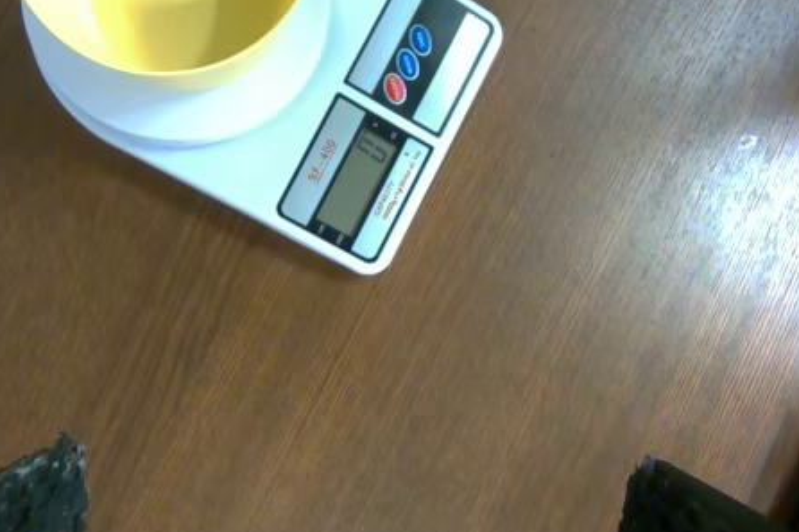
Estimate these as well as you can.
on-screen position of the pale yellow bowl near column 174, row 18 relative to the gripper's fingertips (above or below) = above
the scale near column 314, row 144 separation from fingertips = 22 centimeters
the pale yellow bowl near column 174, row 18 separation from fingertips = 24 centimeters
